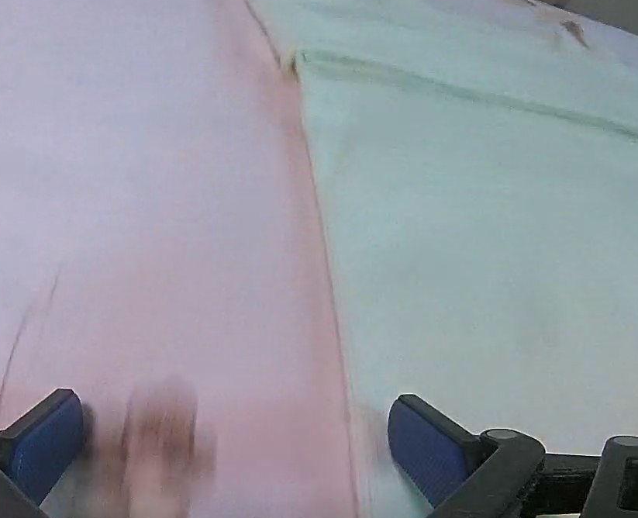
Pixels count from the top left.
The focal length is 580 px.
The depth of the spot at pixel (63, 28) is 0.286 m.
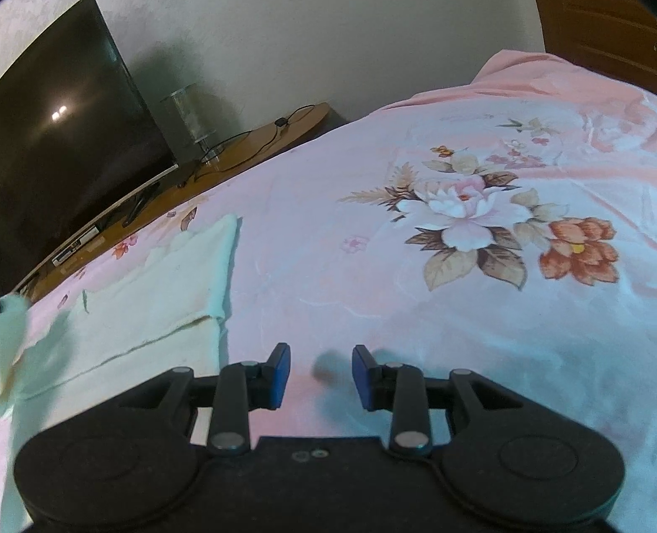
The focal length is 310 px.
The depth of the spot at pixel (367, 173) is 0.340 m.
